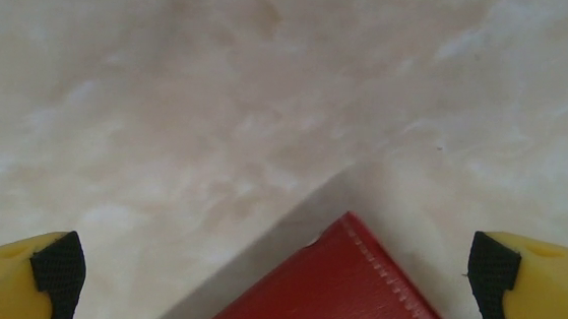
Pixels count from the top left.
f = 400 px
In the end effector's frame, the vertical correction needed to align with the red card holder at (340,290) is 3.8cm down.
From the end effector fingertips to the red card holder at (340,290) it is 4.7cm.
